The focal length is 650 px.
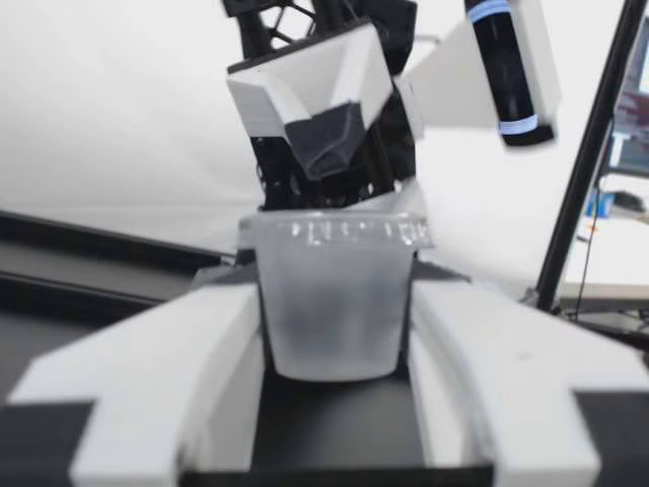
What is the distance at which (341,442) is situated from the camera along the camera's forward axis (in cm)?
46.8

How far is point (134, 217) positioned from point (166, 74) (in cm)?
19.0

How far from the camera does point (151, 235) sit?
0.834 m

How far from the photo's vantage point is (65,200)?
2.680ft

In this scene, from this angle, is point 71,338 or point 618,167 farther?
point 618,167

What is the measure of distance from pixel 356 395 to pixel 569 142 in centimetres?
43.7

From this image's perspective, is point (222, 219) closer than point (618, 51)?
No

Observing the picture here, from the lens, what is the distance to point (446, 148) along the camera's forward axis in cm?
83.2

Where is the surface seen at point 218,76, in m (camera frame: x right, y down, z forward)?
(-0.160, -0.208, 0.823)

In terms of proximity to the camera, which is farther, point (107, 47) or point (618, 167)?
point (618, 167)

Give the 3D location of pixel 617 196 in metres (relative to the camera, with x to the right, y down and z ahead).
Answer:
(0.620, -0.100, 1.471)

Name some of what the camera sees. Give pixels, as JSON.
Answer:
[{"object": "plastic cup", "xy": [335, 304]}]

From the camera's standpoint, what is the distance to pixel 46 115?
2.533 feet

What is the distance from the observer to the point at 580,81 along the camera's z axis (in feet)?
2.458

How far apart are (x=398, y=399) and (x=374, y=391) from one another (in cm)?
2.1

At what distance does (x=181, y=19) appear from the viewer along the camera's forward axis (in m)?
0.780

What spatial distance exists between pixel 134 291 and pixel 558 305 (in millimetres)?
507

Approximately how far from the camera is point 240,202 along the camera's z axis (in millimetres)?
901
